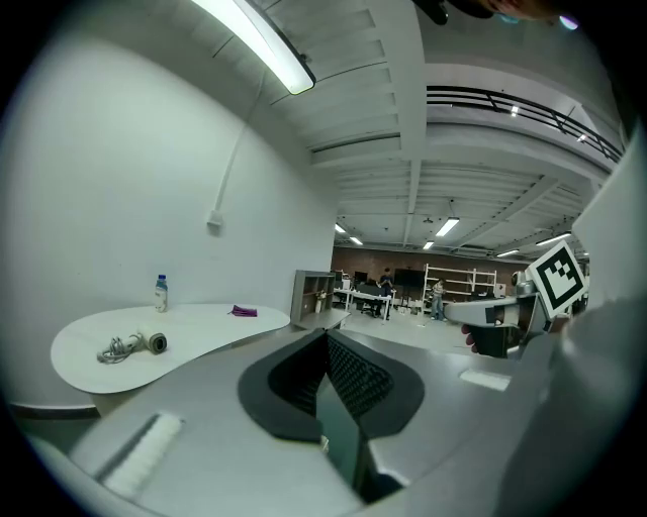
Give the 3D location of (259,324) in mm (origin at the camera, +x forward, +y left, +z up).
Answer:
(789, 361, -385)

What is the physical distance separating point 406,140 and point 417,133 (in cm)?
13.0

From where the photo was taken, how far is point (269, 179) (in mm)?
1287

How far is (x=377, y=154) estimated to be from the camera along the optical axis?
146.0 cm

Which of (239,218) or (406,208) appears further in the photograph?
(406,208)

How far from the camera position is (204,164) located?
770mm

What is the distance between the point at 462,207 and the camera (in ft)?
7.999

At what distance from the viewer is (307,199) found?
1855mm

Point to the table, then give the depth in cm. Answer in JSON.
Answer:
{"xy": [193, 329], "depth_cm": 54.1}

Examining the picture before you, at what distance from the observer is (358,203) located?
328.6 centimetres

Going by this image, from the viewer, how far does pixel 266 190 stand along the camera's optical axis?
127.6 centimetres

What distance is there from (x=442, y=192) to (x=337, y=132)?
2.143 m

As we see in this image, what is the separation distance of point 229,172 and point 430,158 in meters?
1.932

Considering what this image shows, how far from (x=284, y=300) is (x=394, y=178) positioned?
7.851 ft

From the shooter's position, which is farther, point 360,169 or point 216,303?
point 360,169

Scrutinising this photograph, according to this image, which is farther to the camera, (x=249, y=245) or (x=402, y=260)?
(x=402, y=260)

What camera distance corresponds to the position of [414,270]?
4437mm

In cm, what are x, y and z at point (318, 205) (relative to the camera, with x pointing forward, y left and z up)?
(210.7, 5.8, 73.7)
